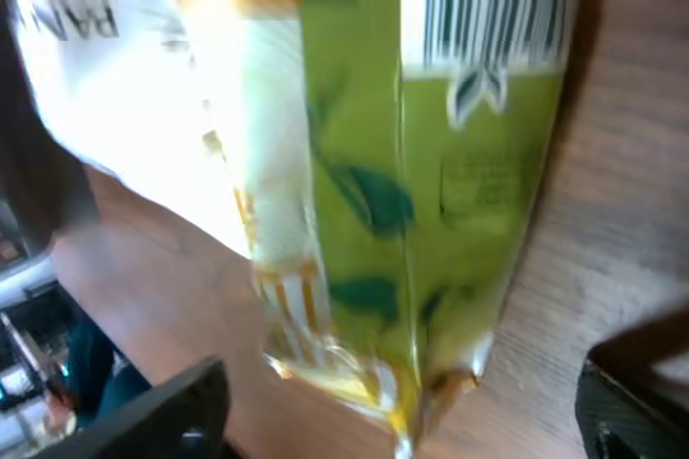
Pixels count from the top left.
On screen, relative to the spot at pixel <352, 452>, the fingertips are higher.
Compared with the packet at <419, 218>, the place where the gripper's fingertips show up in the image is lower.
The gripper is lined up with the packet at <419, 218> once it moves 0.3 centimetres right and 4.5 centimetres up.
